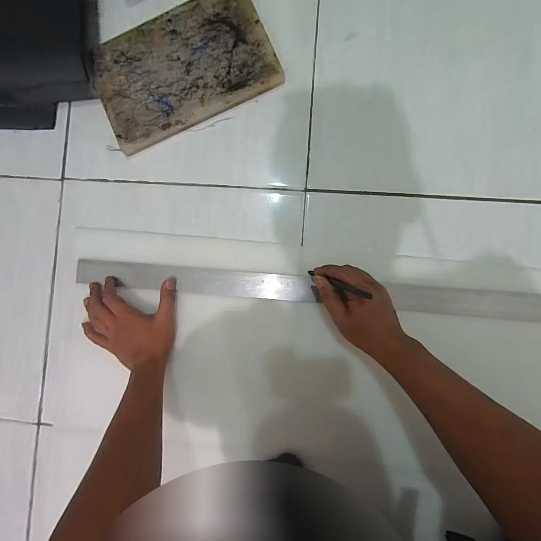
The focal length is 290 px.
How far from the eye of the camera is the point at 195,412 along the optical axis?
44.0 centimetres

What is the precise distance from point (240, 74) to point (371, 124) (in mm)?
212

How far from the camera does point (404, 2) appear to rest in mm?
451

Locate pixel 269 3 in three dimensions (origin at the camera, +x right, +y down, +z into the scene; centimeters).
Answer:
(-0.2, -42.1, 44.4)

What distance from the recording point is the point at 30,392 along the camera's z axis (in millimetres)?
466

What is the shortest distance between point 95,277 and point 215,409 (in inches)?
10.90

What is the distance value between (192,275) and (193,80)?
30.0cm

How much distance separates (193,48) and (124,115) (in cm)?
14.9

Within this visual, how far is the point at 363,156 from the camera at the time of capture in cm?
44.6

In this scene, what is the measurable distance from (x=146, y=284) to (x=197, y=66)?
1.136 feet

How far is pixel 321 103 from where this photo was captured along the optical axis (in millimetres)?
448

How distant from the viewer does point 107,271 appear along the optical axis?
45.5cm

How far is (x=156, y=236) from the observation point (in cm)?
45.6

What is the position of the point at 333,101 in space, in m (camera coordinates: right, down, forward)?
(0.098, -0.264, 0.446)

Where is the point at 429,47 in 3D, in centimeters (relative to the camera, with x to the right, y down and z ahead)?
(24.3, -34.3, 44.3)

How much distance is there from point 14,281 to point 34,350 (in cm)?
11.7

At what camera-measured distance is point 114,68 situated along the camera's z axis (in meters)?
0.440

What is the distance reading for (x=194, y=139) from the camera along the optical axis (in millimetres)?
452
